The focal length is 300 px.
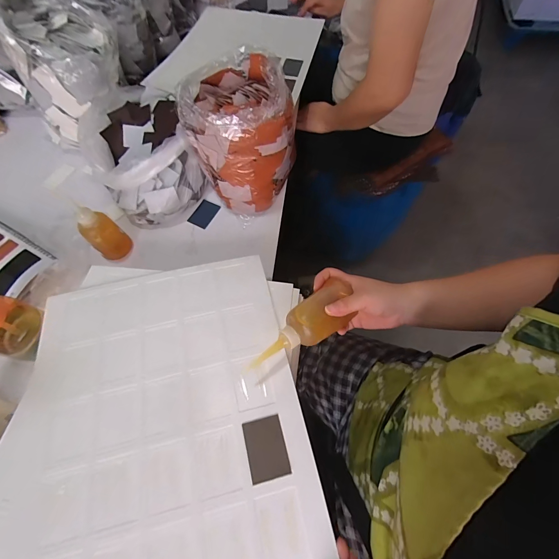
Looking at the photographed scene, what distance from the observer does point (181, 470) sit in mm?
364

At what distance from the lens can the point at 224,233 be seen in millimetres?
640

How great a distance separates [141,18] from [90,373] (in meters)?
0.79

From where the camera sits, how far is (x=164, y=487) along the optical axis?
355mm

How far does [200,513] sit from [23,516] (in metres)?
0.20

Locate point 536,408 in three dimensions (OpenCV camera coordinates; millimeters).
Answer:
(168, 84, 197)

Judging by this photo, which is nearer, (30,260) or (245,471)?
(245,471)

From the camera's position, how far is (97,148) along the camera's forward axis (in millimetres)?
599

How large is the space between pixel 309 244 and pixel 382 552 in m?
1.05

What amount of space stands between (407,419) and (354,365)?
0.877ft

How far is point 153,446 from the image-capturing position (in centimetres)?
37.7

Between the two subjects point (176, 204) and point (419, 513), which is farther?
point (176, 204)

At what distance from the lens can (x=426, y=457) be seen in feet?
0.79

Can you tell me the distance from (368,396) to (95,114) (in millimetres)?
747

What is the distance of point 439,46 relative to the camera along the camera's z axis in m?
0.63

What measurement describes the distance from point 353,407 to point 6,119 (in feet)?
3.59

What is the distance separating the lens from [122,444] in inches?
14.92

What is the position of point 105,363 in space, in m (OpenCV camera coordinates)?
(-0.247, 0.119, 0.431)

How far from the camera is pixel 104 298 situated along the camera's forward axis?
19.27 inches

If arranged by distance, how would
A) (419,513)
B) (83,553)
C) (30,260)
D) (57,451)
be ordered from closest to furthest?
(419,513) < (83,553) < (57,451) < (30,260)

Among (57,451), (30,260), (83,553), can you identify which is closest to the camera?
(83,553)

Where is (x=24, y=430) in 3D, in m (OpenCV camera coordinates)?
(-0.332, 0.196, 0.395)

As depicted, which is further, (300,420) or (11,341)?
(11,341)
